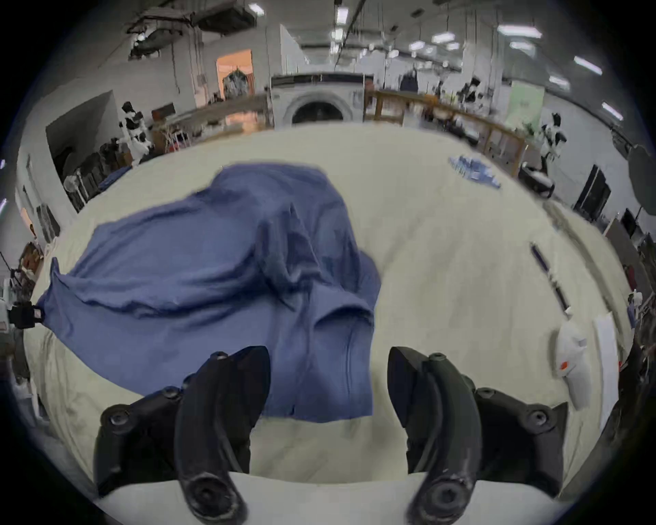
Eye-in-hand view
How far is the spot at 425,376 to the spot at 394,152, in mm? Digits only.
506
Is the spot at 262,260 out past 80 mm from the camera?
Yes
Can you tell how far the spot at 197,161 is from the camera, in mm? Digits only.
472
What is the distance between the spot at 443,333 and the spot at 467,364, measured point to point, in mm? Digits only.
39
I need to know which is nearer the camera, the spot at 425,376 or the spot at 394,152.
spot at 425,376
